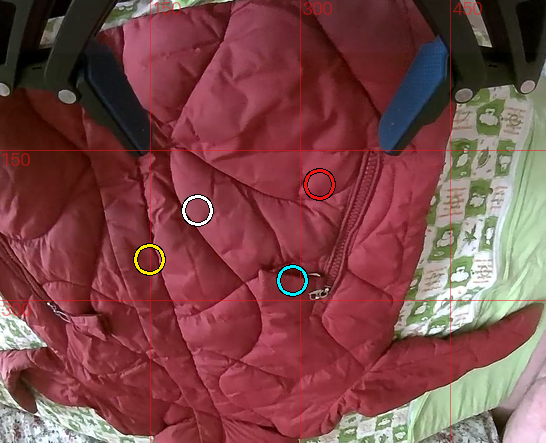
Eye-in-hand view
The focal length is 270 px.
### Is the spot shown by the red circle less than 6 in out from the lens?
No.

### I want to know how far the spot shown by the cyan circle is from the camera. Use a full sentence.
The spot shown by the cyan circle is at a depth of 8.7 in.

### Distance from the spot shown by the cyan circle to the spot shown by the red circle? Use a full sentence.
Measured point to point, the spot shown by the red circle and the spot shown by the cyan circle are 3.2 in apart.

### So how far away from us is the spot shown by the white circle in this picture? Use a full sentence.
Seen from the camera, the spot shown by the white circle lies at a depth of 8.1 in.

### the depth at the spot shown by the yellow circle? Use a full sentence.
Along the camera's viewing axis, the spot shown by the yellow circle is 8.7 in out.

